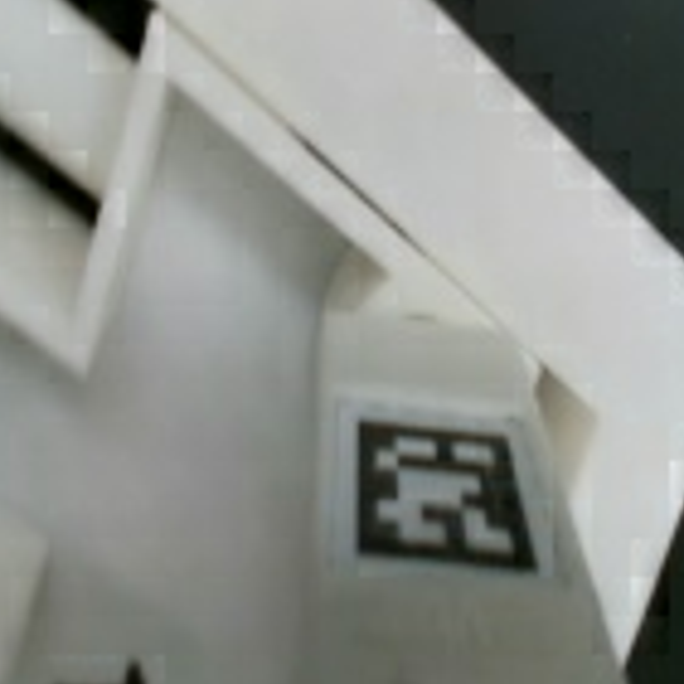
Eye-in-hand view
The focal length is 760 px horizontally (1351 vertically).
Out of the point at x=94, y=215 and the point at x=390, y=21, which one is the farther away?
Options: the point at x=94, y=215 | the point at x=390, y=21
the point at x=94, y=215
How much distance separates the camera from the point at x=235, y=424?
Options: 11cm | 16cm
16cm
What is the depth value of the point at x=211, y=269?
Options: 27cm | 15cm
15cm
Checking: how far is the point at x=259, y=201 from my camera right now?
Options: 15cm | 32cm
15cm
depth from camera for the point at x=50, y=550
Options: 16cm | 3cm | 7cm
16cm
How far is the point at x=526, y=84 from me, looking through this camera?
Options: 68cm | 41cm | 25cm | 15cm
15cm
